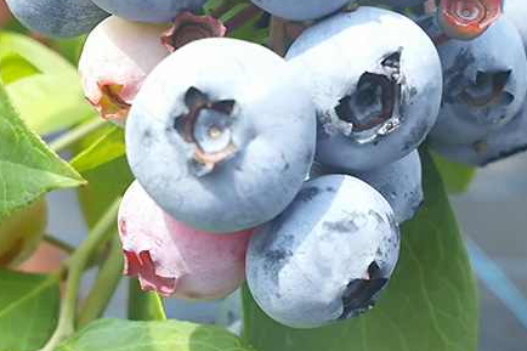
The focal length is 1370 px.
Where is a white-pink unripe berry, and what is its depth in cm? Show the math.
Position in the image: (177, 252)
Edges: (118, 221), (241, 284)
Span in pixels = √((241 - 118)² + (284 - 221)²) = 138 px
True span ≈ 1.2 cm
Depth = focal length × true span / span in pixels = 1370 × 1.2 / 138 = 11.9 cm
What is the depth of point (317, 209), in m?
0.114
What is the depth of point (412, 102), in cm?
11.4
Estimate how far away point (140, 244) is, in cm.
11.9
